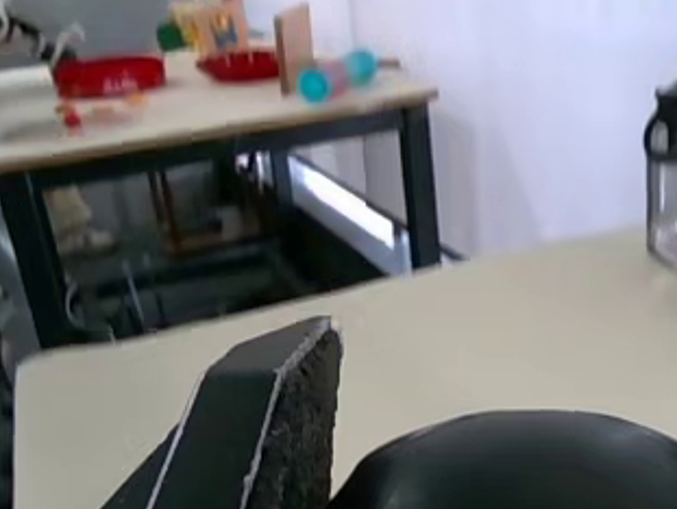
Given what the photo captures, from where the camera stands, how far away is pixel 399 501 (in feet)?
0.246

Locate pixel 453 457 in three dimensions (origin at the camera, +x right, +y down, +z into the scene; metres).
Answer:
(0.011, 0.019, 0.077)

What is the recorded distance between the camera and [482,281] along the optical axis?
858 mm

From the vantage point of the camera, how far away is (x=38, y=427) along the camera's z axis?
2.345 ft

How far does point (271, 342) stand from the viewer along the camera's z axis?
87 mm

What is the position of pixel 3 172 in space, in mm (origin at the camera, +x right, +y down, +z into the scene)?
(-529, -128, 1430)

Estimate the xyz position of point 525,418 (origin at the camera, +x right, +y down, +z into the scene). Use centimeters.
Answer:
(1.9, 1.6, 8.3)

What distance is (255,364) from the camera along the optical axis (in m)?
0.081

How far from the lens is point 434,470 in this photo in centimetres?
7.6

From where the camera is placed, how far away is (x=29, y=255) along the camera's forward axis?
58.73 inches

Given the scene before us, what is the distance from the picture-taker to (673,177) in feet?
2.632

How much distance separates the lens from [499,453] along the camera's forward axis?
0.077 metres
